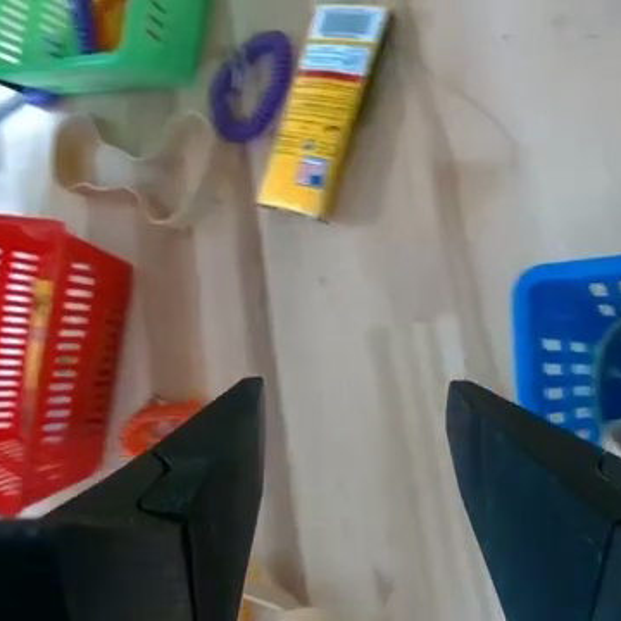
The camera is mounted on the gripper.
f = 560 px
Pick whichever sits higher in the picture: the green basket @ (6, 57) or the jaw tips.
The green basket @ (6, 57)

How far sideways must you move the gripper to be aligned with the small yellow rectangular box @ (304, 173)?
Left 1.0 cm

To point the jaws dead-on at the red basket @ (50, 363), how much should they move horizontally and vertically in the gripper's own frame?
Left 13.7 cm, then down 6.3 cm

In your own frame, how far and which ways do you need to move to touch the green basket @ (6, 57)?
Left 19.9 cm, then up 8.9 cm, then forward 28.8 cm

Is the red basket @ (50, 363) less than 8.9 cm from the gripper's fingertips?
Nope

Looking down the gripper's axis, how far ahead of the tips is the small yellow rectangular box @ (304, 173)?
15.7 cm

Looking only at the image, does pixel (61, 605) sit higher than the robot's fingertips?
Nope

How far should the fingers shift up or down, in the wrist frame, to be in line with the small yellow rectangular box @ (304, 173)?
Up 3.0 cm

